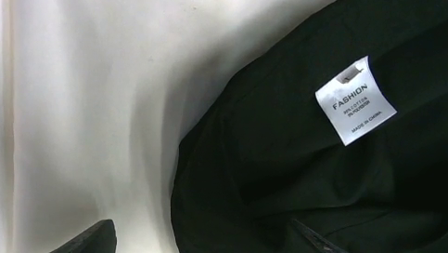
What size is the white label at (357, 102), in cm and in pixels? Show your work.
Real size ≈ 3.1 cm
Edges: (339, 74), (373, 128)
Size in pixels = √((373 − 339)² + (128 − 74)²) = 64 px
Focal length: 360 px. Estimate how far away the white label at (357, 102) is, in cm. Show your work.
Depth = focal length × real size / size in pixels = 360 × 3.1 / 64 = 17.4 cm
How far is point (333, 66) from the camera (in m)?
0.163
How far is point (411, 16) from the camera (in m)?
0.161
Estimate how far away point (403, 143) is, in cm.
19.4
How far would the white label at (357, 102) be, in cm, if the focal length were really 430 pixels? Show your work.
Depth = focal length × real size / size in pixels = 430 × 3.1 / 64 = 20.8 cm
